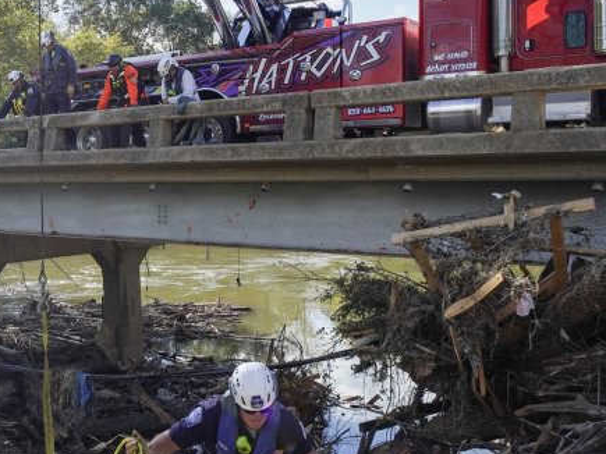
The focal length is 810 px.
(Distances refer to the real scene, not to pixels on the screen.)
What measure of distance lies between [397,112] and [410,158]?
7.64ft

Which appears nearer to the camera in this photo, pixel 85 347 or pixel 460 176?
pixel 460 176

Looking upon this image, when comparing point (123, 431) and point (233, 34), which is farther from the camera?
point (233, 34)

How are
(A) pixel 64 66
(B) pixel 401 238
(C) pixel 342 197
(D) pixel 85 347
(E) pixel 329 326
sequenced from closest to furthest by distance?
(B) pixel 401 238, (C) pixel 342 197, (A) pixel 64 66, (D) pixel 85 347, (E) pixel 329 326

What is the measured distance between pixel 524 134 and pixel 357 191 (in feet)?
5.39

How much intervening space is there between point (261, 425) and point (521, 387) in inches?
105

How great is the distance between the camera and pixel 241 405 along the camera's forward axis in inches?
181

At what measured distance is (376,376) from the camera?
699cm

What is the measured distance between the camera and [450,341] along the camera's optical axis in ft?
21.3

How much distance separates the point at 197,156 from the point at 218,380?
5506 millimetres

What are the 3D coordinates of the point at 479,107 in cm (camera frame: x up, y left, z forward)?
(106, -148, 756)

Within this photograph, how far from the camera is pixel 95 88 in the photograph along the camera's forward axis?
1237cm

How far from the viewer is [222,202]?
27.8 feet

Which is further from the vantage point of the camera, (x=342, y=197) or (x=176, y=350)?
(x=176, y=350)

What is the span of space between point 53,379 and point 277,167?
4853 mm

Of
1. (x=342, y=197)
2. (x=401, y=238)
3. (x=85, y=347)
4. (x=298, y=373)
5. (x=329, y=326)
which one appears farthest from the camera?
(x=329, y=326)

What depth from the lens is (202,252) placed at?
98.4 ft

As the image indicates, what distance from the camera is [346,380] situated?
1495 cm

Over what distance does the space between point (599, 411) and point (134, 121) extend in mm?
5104

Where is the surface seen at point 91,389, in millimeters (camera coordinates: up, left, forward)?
(-2216, 2900, 10825)

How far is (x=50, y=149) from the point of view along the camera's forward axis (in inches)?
371

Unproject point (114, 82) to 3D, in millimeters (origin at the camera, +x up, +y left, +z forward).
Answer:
(1950, 2547, 10644)

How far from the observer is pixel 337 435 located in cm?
1148
